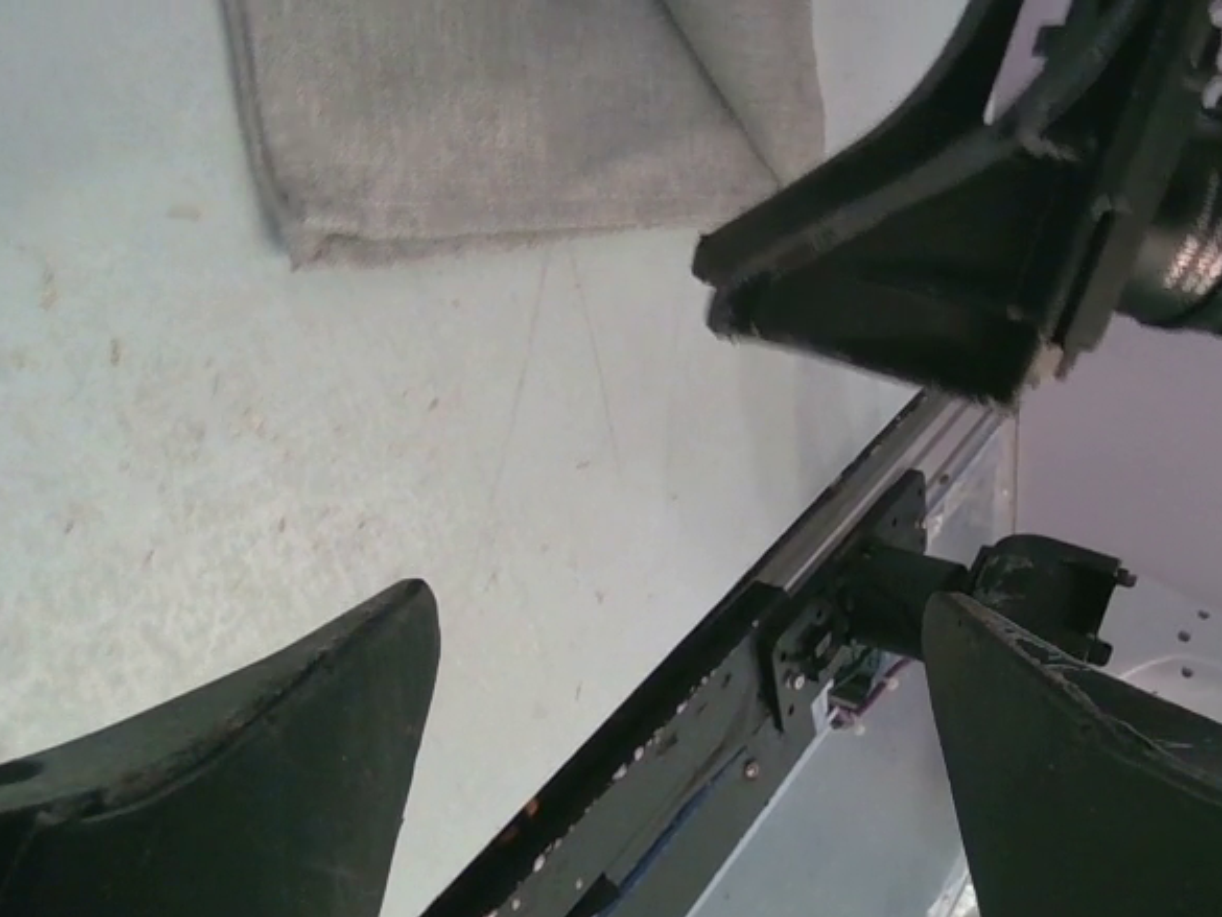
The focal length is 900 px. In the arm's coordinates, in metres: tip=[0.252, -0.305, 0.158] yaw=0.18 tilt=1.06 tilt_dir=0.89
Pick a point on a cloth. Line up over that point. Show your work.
Cloth: pixel (462, 124)
Where the gripper would land: (220, 483)
Error right in the image: about 0.088 m
Error up in the image: about 0.096 m
Image right, in the arm's axes = (cos(yaw), sin(yaw)) = (cos(0.18), sin(0.18)) = (0.984, 0.179)
Image up, in the arm's axes = (-sin(yaw), cos(yaw)) = (-0.179, 0.984)
Move = error right * image right + error up * image up = 0.088 * (0.984, 0.179) + 0.096 * (-0.179, 0.984) = (0.069, 0.110) m
Target = tip + move = (0.252, -0.305) + (0.069, 0.110) = (0.321, -0.195) m
Length of the move = sqrt(0.069^2 + 0.110^2) = 0.130 m
Lined up before the move (within 0.02 m)? 0.130 >= 0.02, so no
